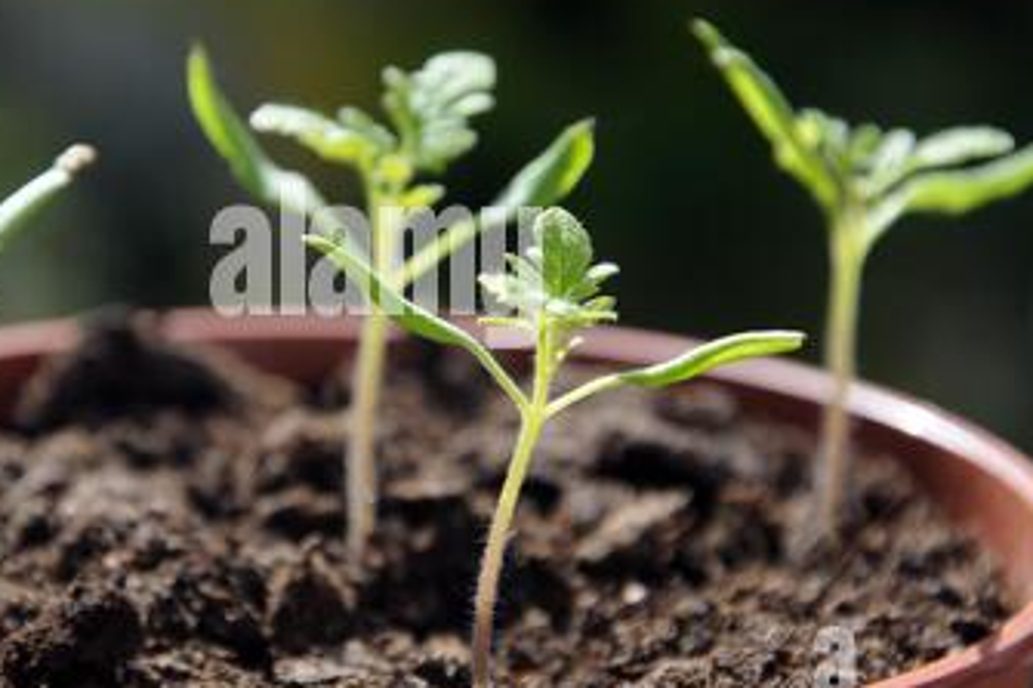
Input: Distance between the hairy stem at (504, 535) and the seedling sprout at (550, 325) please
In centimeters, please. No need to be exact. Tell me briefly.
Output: Roughly 2 centimetres.
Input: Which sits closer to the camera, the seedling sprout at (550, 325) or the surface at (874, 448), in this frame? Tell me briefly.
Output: The seedling sprout at (550, 325) is the nearer one.
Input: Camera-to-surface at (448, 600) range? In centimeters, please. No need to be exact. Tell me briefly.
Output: Roughly 33 centimetres.
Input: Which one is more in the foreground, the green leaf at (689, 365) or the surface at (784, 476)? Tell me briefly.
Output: The green leaf at (689, 365) is closer.
